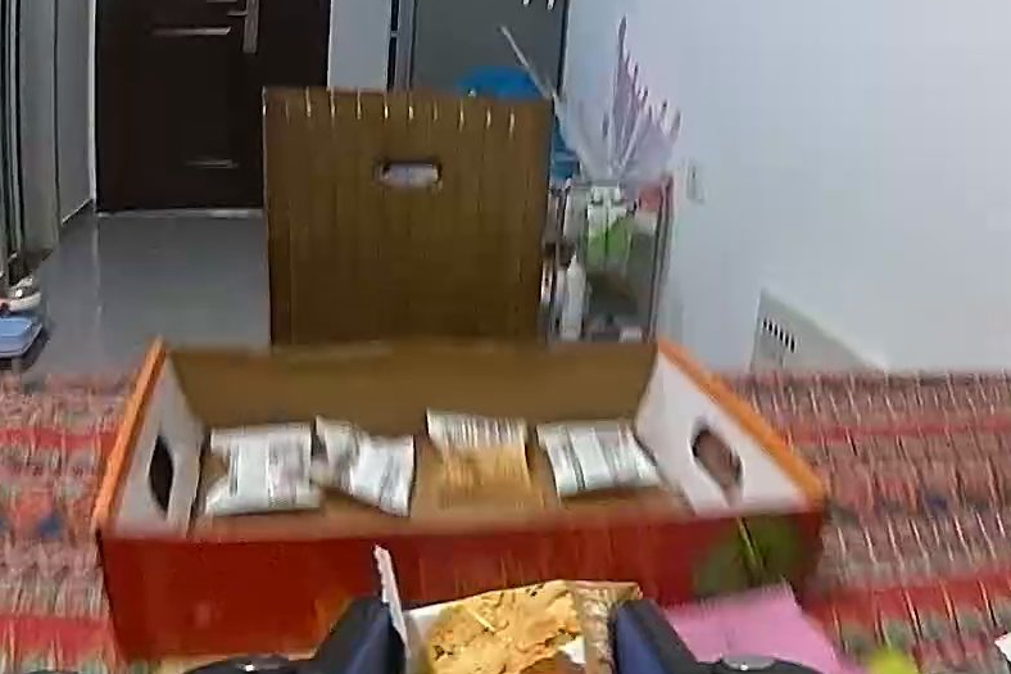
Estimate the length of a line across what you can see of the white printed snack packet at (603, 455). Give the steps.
Real span: about 6.2 cm
Edges: (549, 462), (646, 450)
Span in the image = sqrt((646 - 549)^2 + (462 - 450)^2) = 98 px
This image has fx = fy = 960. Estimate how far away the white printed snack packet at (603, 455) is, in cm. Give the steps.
Distance = focal length * real span / span in the image = 960 * 6.2 / 98 = 60.7 cm
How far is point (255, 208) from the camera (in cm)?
468.7
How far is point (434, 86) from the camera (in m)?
3.01
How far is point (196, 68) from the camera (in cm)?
439.7
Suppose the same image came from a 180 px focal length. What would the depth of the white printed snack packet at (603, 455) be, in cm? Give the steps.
Distance = focal length * real span / span in the image = 180 * 6.2 / 98 = 11.4 cm
